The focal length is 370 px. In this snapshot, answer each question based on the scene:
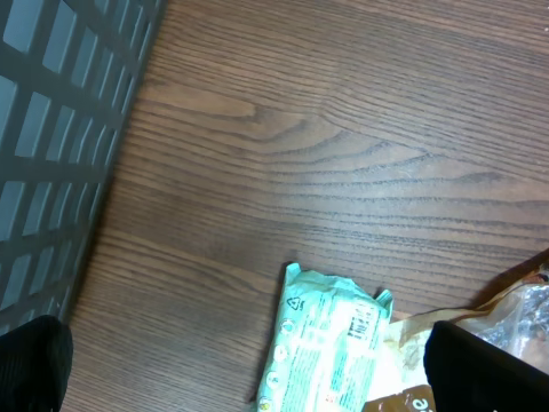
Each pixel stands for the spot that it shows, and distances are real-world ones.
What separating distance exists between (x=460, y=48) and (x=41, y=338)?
313mm

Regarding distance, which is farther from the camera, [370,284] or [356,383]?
[370,284]

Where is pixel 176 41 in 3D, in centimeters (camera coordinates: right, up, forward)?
(-7.5, 12.6, 27.9)

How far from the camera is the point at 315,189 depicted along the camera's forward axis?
0.283 metres

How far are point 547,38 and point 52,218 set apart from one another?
0.358m

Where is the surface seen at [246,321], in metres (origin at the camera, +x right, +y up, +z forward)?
(-0.022, -0.088, 0.284)

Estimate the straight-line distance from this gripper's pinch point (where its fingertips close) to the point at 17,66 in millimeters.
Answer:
136

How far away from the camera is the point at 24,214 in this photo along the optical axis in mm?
174

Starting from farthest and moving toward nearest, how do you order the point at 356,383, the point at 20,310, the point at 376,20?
the point at 376,20 → the point at 356,383 → the point at 20,310

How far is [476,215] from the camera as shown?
285 millimetres

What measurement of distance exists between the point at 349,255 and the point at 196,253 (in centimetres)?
11.6

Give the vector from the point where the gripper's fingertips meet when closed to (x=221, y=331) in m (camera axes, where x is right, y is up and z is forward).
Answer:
(-0.032, -0.063, 0.189)

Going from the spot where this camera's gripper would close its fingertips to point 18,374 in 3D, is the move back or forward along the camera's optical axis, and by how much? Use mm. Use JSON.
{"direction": "back", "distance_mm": 21}

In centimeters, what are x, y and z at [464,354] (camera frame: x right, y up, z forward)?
(4.1, -3.2, 8.3)

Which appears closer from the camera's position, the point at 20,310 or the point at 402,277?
the point at 20,310

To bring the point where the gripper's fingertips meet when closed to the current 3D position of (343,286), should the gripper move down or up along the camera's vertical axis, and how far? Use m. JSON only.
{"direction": "down", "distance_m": 0.024}

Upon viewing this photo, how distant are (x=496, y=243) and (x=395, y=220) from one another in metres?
0.076

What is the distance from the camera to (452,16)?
0.283 m

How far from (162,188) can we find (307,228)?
0.114 meters

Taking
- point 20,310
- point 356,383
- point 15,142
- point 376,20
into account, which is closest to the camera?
point 15,142

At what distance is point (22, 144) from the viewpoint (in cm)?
15.6

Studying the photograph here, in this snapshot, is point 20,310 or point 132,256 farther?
point 132,256

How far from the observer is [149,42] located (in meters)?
0.268

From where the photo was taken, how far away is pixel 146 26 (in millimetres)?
255

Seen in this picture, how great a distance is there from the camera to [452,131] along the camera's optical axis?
0.931ft

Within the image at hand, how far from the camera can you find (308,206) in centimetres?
28.3

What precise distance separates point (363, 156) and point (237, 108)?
0.101m
